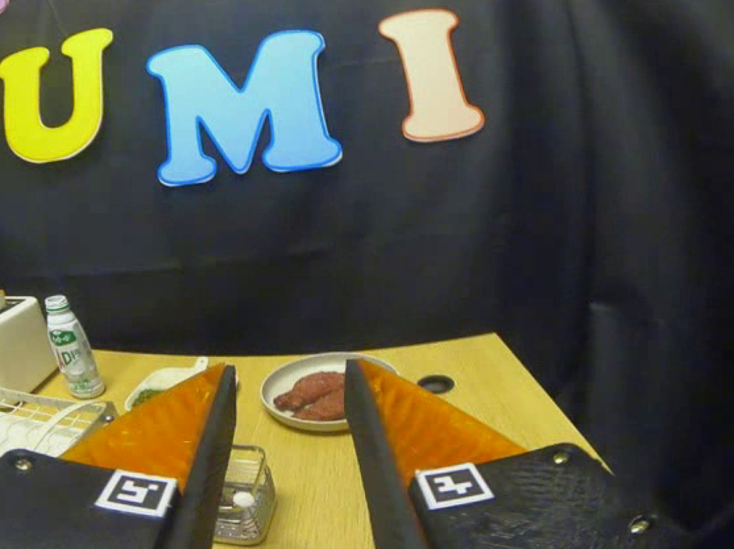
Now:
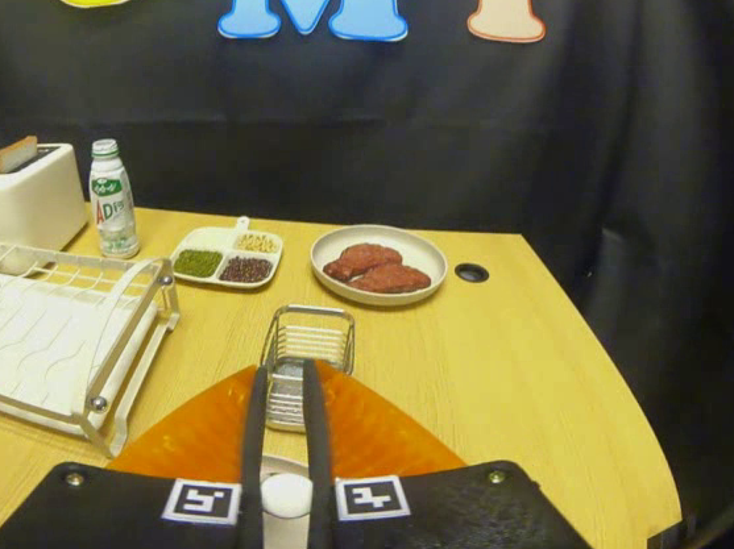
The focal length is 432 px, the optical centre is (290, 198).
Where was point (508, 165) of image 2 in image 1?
[474, 266]
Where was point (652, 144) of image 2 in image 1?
[624, 206]
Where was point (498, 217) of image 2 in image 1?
[470, 321]
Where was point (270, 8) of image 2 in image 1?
[204, 151]
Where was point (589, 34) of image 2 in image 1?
[532, 100]
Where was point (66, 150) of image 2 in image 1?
[30, 303]
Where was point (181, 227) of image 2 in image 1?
[145, 368]
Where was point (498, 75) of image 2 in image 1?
[445, 175]
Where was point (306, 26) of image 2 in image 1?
[241, 166]
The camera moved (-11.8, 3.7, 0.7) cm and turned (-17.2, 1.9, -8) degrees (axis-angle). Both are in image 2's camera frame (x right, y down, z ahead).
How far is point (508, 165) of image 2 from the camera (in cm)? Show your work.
Same point in image 1: (474, 266)
Lens distortion: too large to triangulate
Depth ≈ 79.3 cm
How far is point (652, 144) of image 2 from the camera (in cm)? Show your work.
Same point in image 1: (624, 206)
Lens distortion: too large to triangulate
Depth ≈ 62.3 cm
